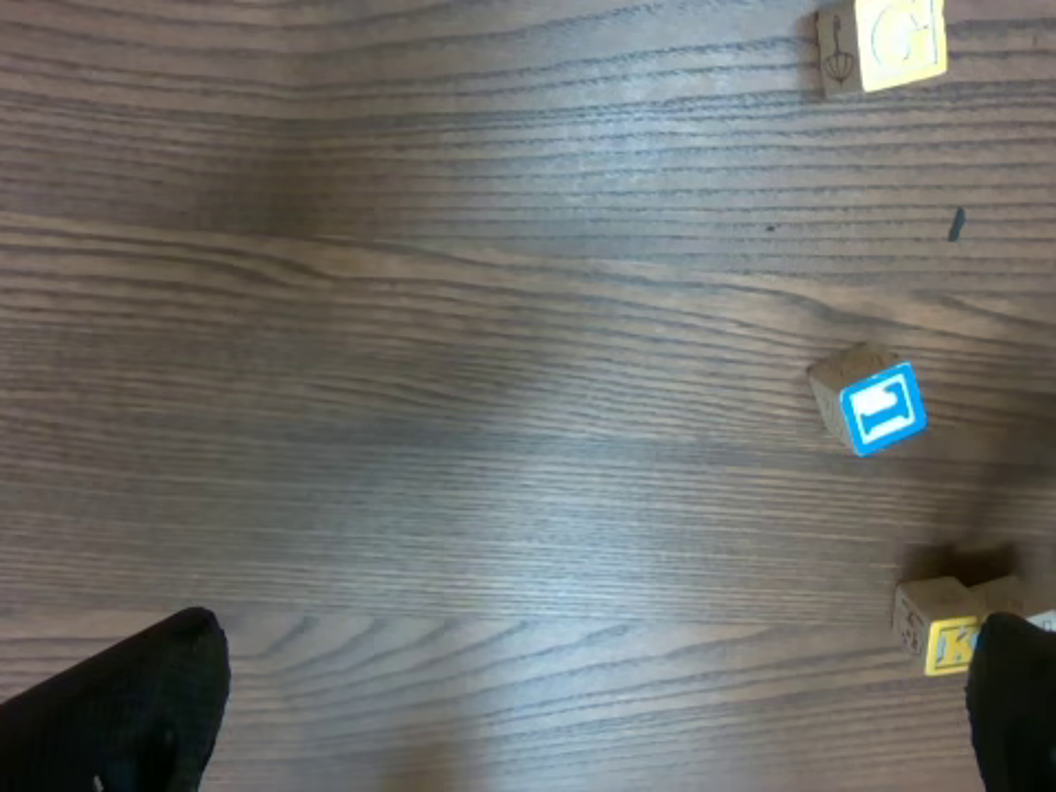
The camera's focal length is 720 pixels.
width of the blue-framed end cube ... 3.1 centimeters
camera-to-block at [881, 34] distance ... 23.2 centimeters
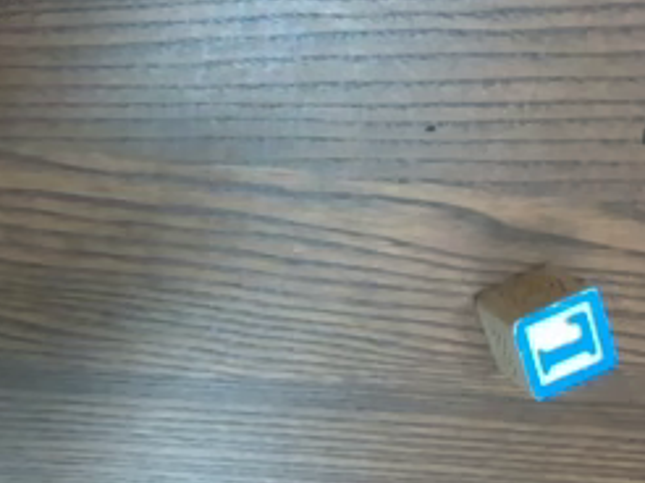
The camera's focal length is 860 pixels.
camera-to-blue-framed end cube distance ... 27.5 centimeters
